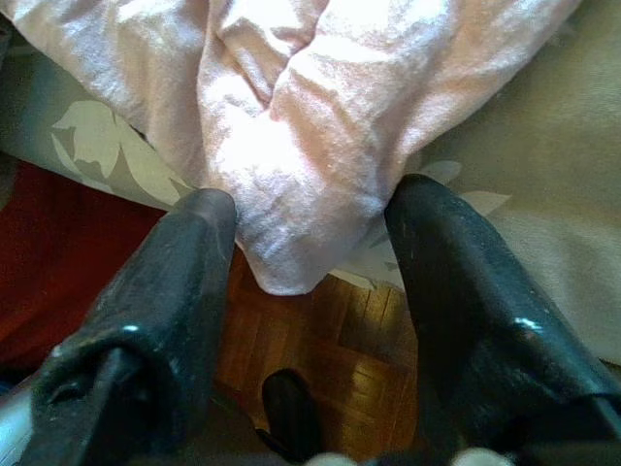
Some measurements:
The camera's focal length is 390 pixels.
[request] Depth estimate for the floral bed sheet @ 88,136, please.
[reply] 160 millimetres
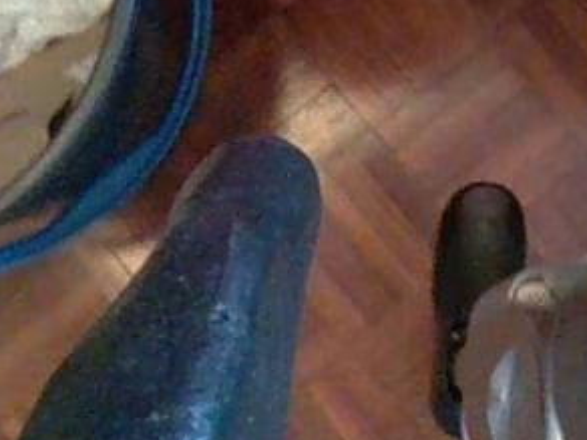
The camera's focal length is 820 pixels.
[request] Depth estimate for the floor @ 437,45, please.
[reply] 635 millimetres
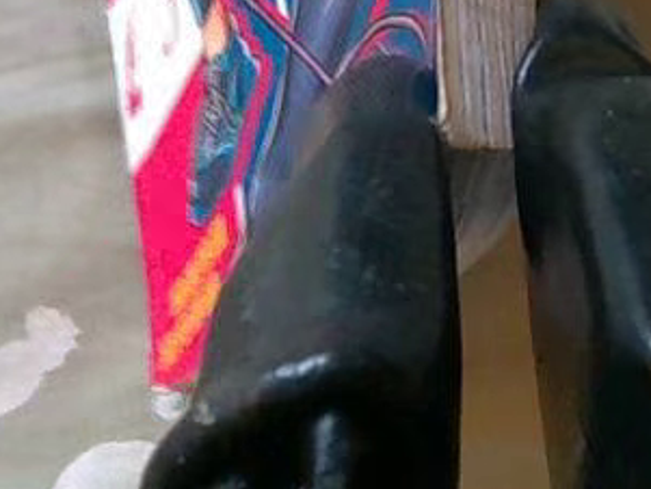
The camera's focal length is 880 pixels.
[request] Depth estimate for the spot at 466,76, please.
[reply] 83 millimetres
